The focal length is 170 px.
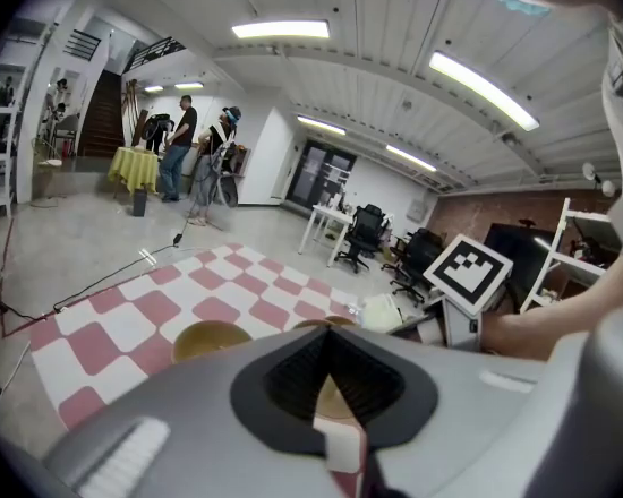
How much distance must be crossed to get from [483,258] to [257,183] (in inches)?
175.75

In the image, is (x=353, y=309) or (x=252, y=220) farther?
(x=252, y=220)

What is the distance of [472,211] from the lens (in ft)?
9.080

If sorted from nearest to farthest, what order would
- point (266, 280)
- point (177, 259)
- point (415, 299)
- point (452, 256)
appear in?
point (452, 256), point (266, 280), point (177, 259), point (415, 299)

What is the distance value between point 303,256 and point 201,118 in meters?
4.404

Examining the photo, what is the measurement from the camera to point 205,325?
0.749 feet

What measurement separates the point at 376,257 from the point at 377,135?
2.990 meters

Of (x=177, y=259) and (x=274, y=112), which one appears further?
(x=274, y=112)

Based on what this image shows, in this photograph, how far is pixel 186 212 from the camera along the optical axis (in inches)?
92.43

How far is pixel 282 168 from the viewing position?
181.14 inches

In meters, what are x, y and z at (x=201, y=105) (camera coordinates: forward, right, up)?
(3.188, -2.919, 3.646)

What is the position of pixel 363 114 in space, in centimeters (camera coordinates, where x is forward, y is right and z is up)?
(289.2, 103.6, 281.6)

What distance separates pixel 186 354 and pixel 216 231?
2.366m

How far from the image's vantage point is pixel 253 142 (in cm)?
326.7

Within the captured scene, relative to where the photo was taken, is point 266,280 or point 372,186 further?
point 372,186

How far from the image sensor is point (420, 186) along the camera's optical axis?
4182 mm

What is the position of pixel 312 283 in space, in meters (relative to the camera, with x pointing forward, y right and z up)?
(0.568, 0.001, -0.117)

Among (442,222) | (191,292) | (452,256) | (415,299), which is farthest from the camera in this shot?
(442,222)

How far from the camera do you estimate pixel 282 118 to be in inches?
137.58

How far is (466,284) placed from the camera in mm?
116

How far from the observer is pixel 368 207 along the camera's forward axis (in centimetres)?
306.1

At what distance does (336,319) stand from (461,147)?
3839mm

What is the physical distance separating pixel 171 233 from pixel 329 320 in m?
2.152
